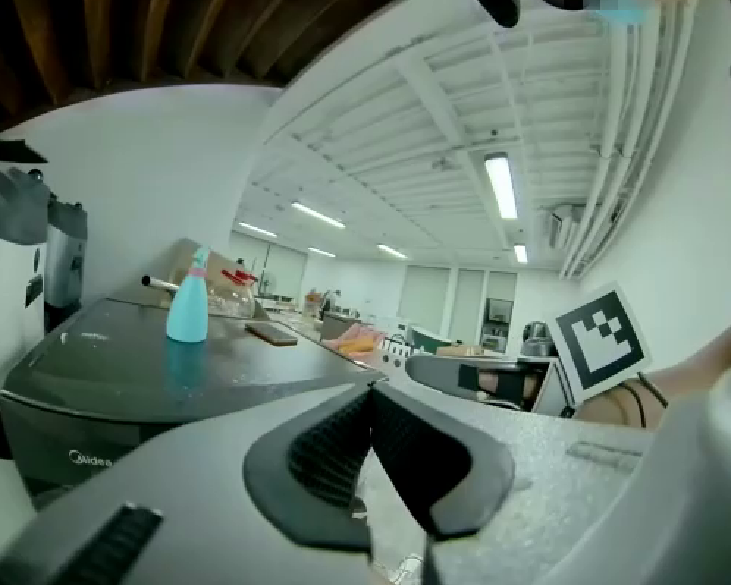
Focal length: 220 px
Q1. How far from the camera would you say the surface at (505, 197) is?
A1. 1.93 m.

Q2. If I'm looking through this camera, how far away is the surface at (284, 72)?
A2. 1.22 m.

Q3. What's the z-distance of the surface at (389, 245) from the camera?
A3. 5.19 m.

Q4. I want to know how far the surface at (411, 176) is from the camera.
A4. 2.65 m.

Q5. From this vantage point, how far off is the surface at (511, 305)?
A5. 4.71 m.

Q6. How far away from the viewer does the surface at (398, 118) sit?
A6. 1.67 m.

Q7. Distance of the surface at (294, 288) from the lens?
A7. 5.96 m.

